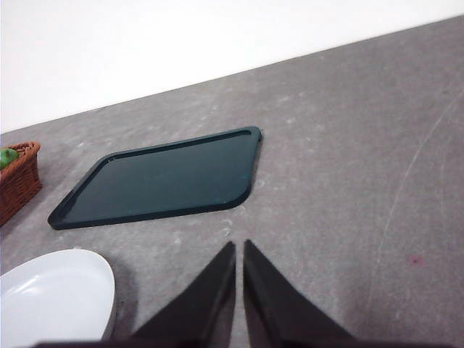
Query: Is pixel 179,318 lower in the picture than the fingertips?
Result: Yes.
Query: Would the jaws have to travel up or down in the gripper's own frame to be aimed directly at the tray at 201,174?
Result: In the gripper's own frame, the vertical direction toward the tray at 201,174 is down.
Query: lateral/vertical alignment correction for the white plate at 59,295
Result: Lining the jaws up with the white plate at 59,295 requires a translation of 6.4in to the left and 5.5in down.
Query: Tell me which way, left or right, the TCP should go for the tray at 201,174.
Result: With respect to the fingers, the tray at 201,174 is located on the left.
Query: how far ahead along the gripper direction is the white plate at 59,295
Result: Moving straight along its axis, the tool tip reaches the level of the white plate at 59,295 after 5.3in.
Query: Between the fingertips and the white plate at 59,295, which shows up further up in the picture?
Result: In the picture, the fingertips appear further up.
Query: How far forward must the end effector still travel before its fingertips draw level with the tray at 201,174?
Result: Ignoring sideways offset, the tray at 201,174 is ahead of the fingertips along the approach axis by 10.5in.
